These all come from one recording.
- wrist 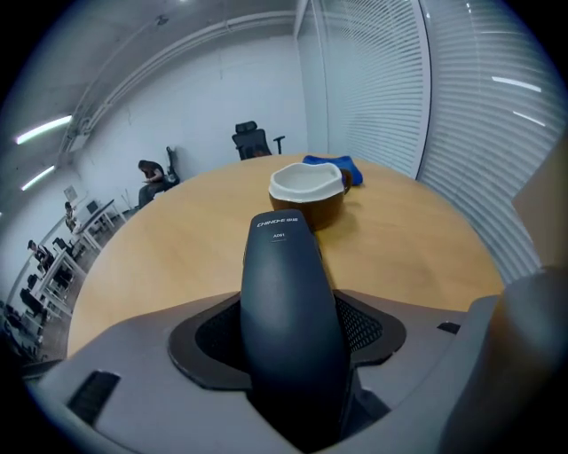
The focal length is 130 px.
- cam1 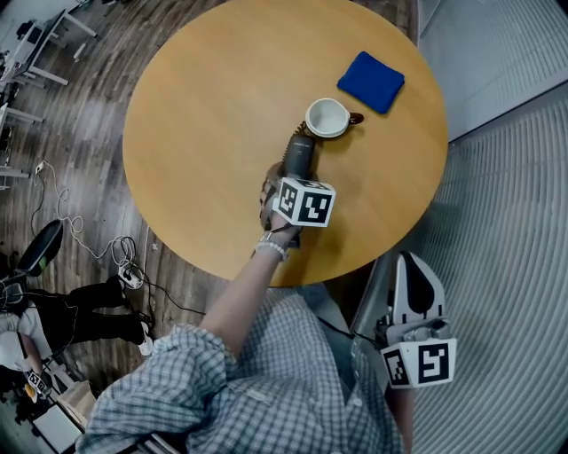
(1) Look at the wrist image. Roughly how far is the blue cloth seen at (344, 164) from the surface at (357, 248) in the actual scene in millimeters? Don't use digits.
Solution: Two hundred fifty-eight millimetres
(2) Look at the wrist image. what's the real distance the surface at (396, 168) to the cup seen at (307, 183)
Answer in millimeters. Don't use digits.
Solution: Five hundred seventy-eight millimetres
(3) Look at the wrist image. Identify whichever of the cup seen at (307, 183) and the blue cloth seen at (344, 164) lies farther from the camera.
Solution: The blue cloth
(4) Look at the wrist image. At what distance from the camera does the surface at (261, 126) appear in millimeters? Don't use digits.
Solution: Two thousand ninety-five millimetres
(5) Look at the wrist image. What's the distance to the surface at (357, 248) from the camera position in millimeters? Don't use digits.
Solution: One hundred fifty-two millimetres
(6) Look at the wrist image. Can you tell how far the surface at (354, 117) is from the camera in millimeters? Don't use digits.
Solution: Six hundred seventy-two millimetres
